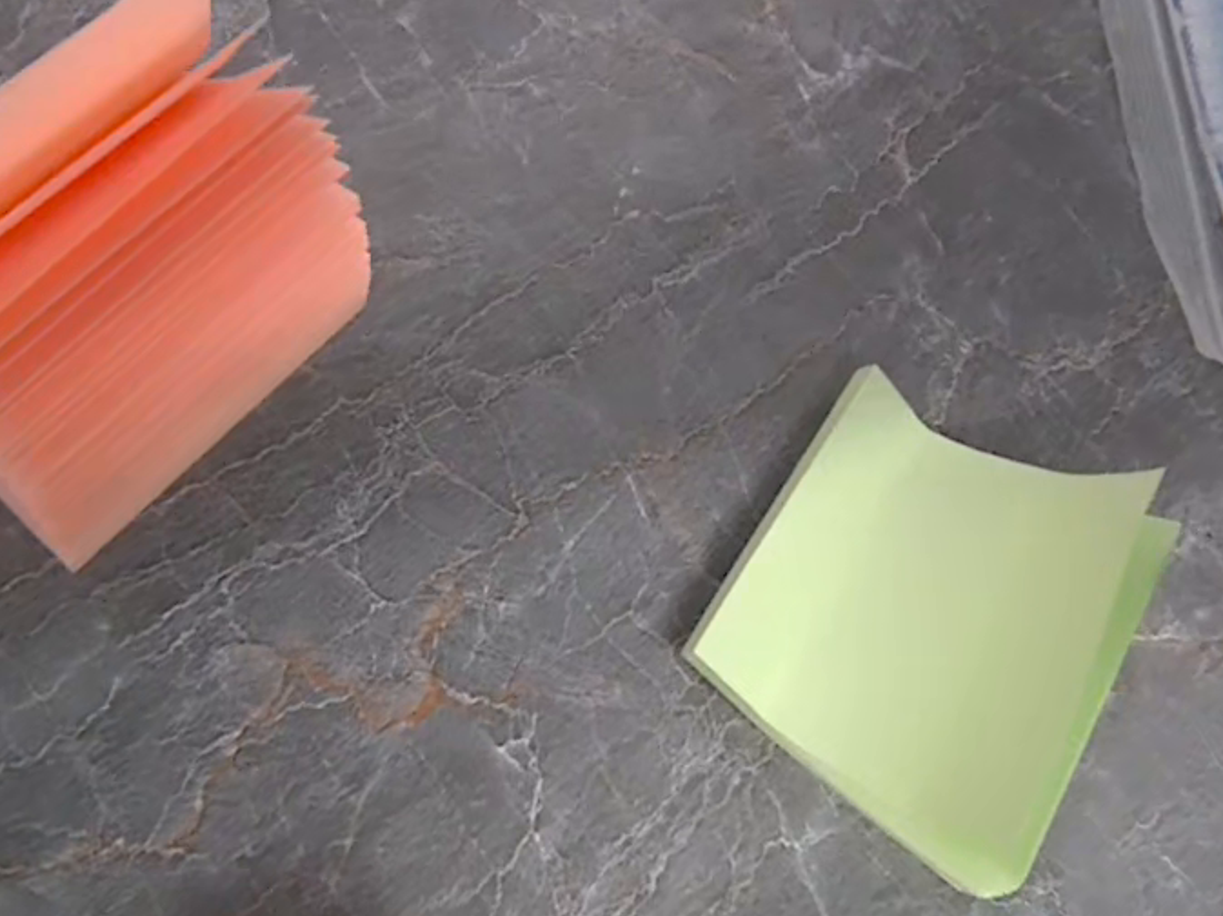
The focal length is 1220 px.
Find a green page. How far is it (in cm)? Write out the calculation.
Position in the image: (914, 631)
Edge pixels: (752, 541), (1104, 700)
Size in the image = √((1104 − 752)² + (700 − 541)²) = 386 px
Physical size ≈ 7.6 cm
Depth = focal length × physical size / size in the image = 1220 × 7.6 / 386 = 24.0 cm
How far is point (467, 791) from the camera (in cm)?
22.8
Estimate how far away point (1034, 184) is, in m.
0.312
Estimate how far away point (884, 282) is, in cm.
29.0
